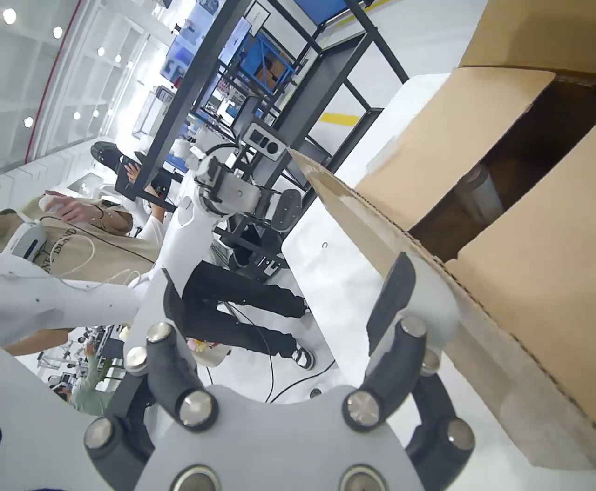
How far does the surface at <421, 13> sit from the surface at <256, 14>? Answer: approx. 6.5 feet
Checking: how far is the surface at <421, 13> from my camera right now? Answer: approx. 5.3 feet
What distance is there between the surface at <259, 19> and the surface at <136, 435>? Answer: approx. 12.3 feet
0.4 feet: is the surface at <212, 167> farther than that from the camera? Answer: yep
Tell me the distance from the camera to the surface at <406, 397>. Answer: approx. 0.2 feet
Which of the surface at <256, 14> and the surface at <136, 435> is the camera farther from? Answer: the surface at <256, 14>
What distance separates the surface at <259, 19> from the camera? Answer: approx. 8.4 feet
